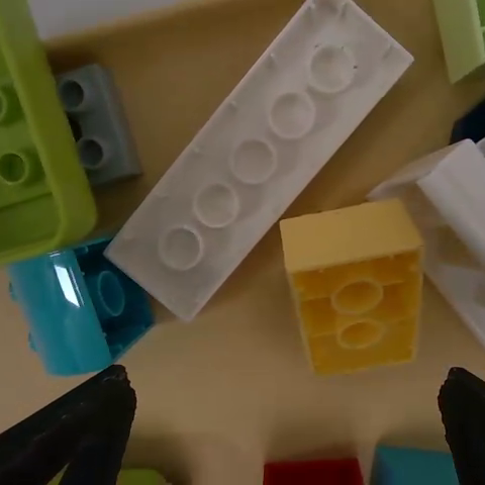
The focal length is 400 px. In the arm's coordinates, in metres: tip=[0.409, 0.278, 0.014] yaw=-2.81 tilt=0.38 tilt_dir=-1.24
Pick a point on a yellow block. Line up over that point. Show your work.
Yellow block: at (358, 312)
Where the gripper would land: (284, 343)
Gap right in the image ≈ 0.019 m
Gap up in the image ≈ 0.017 m
Image right, in the arm's axes = (cos(yaw), sin(yaw)) = (cos(-2.81), sin(-2.81)) = (-0.946, -0.326)
Image up, in the arm's axes = (-sin(yaw), cos(yaw)) = (0.326, -0.946)
Move = gap right · image right + gap up · image up = 0.019 · (-0.946, -0.326) + 0.017 · (0.326, -0.946) = (-0.012, -0.022) m
Goal = tip + move = (0.409, 0.278) + (-0.012, -0.022) = (0.397, 0.256) m
Distance to move = √((-0.012)² + (-0.022)²) = 0.025 m
Lined up already (within 0.02 m)? 0.025 ≥ 0.02, so no
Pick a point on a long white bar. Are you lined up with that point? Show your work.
Long white bar: at (261, 157)
Where the gripper would land: (284, 343)
Gap right in the image ≈ -0.006 m
Gap up in the image ≈ 0.058 m
Image right, in the arm's axes = (cos(yaw), sin(yaw)) = (cos(-2.81), sin(-2.81)) = (-0.946, -0.326)
Image up, in the arm's axes = (-sin(yaw), cos(yaw)) = (0.326, -0.946)
Move = gap right · image right + gap up · image up = -0.006 · (-0.946, -0.326) + 0.058 · (0.326, -0.946) = (0.025, -0.053) m
Goal = tip + move = (0.409, 0.278) + (0.025, -0.053) = (0.434, 0.225) m
Distance to move = √(0.025² + (-0.053)²) = 0.059 m
Lined up (within 0.02 m)? 0.059 ≥ 0.02, so no
